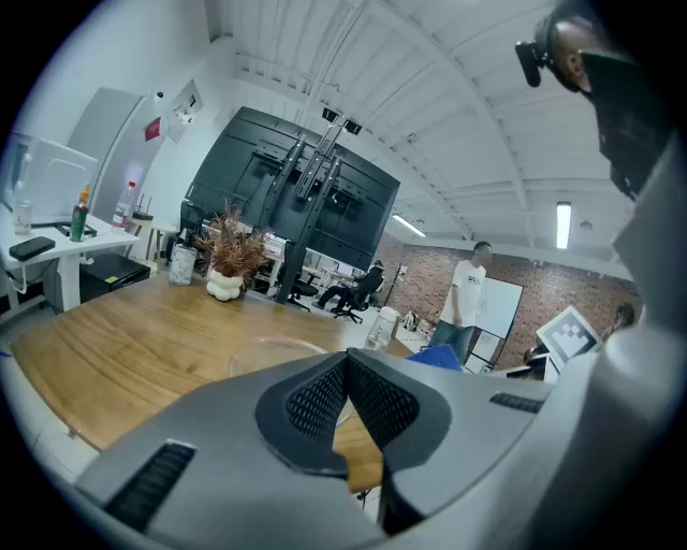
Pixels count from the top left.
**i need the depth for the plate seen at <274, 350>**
I'd estimate 0.33 metres.

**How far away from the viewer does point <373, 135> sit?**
About 2.02 metres from the camera.

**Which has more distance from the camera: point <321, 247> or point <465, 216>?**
Looks like point <465, 216>.

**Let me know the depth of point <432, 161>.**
It's 2.04 metres away.

